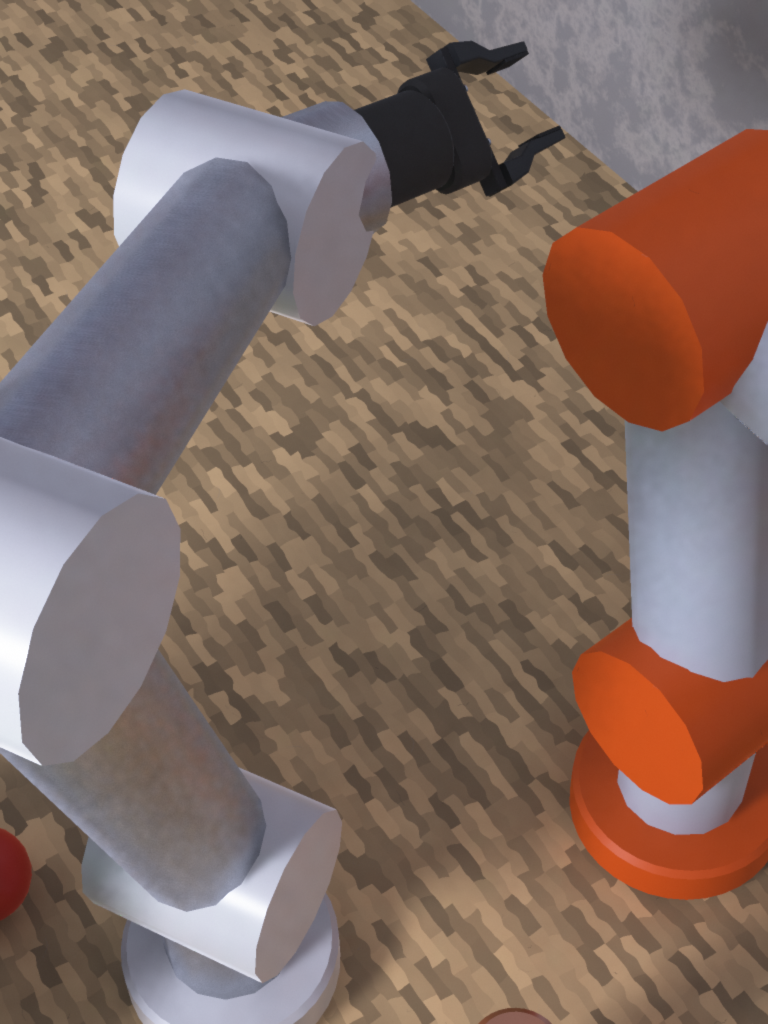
Prompt: Which is closer: the spot at (727, 251), the spot at (584, 751)? Answer in a sentence.
Response: The spot at (727, 251) is nearer.

Prompt: I want the depth gap: how far behind the spot at (645, 783) is the spot at (617, 170)? Answer in a sentence.
Response: My estimate is 56.1 cm.

Prompt: What is the depth value of the spot at (571, 790)? Tell me briefly.
Response: Estimated at 110.4 cm.

Prompt: How far is the spot at (14, 868) from the spot at (584, 751)? Tell me briefly.
Response: About 37.9 cm.

Prompt: Which has the larger depth value, the spot at (14, 868) or the spot at (207, 83)? Answer in a sentence.
Response: The spot at (207, 83) is further.

Prompt: how far is it the spot at (727, 251) to the spot at (571, 790)
Answer in a sentence.
Response: I get 46.4 cm.

Prompt: Please give distance of the spot at (617, 170) from the spot at (207, 83). Tell me briefly.
Response: About 43.0 cm apart.

